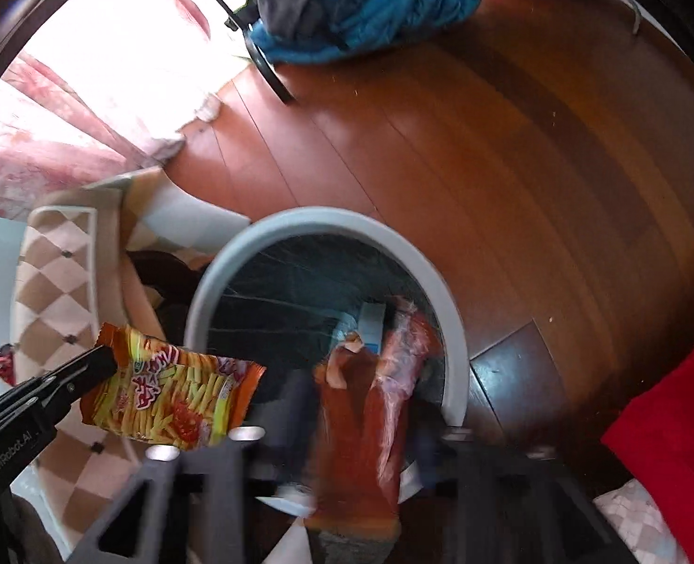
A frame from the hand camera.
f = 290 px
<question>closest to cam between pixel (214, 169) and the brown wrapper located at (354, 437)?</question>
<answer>The brown wrapper located at (354, 437)</answer>
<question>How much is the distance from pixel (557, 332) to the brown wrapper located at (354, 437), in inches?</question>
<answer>~17.1 inches</answer>
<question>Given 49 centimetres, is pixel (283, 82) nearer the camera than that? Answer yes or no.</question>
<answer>No</answer>
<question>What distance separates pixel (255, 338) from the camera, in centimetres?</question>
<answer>~32.1 centimetres</answer>
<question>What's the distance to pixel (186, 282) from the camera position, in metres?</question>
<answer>~0.499 metres</answer>
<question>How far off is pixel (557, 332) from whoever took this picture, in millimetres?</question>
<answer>~364 millimetres</answer>
